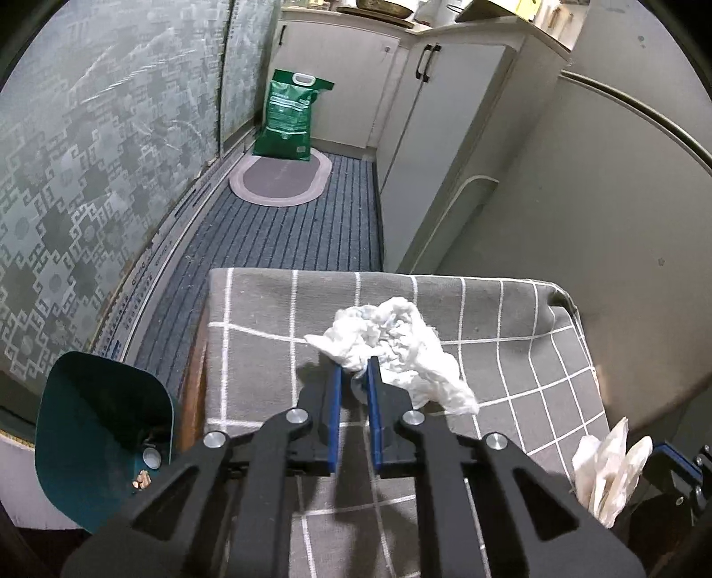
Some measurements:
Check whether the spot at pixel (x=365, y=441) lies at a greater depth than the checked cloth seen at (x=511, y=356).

Nope.

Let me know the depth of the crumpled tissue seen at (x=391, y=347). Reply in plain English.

Looking through the camera, the crumpled tissue seen at (x=391, y=347) is about 12.7cm away.

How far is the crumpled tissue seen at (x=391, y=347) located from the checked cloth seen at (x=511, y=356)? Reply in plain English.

Going straight from the crumpled tissue seen at (x=391, y=347) to the checked cloth seen at (x=511, y=356) covers 9.8cm.

